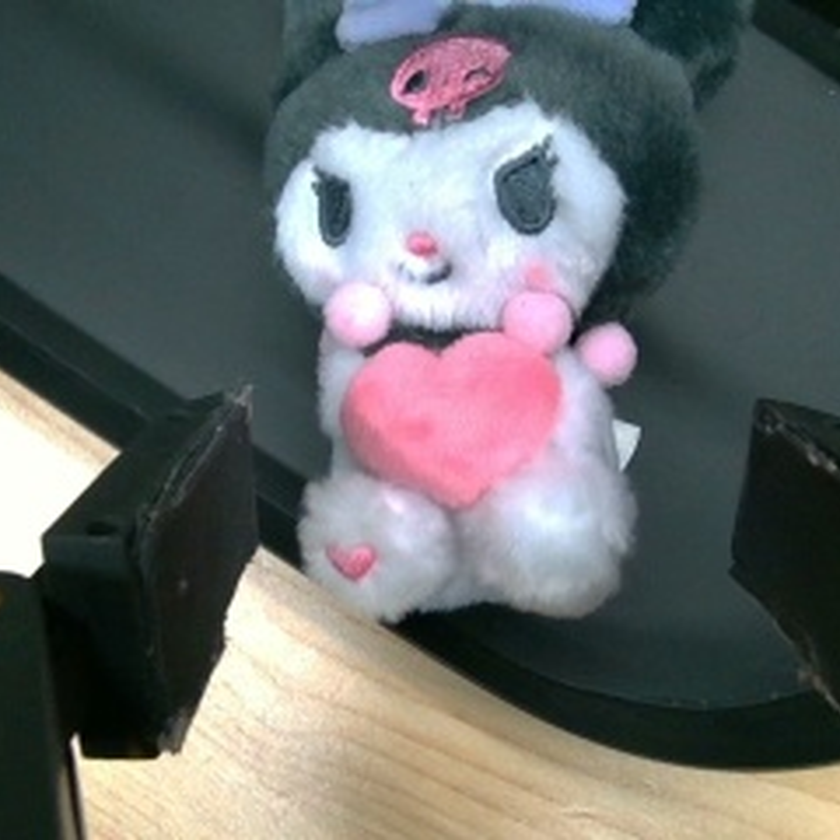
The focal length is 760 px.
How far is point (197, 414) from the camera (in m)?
0.094
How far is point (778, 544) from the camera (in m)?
0.095
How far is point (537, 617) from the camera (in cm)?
15.5
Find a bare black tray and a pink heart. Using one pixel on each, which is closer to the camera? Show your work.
Bare black tray: pixel (5, 145), depth ≈ 16.3 cm
Pink heart: pixel (446, 411), depth ≈ 10.6 cm
Depths: 10.6 < 16.3
Closer: pink heart
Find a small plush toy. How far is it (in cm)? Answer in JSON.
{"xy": [481, 173], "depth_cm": 11.2}
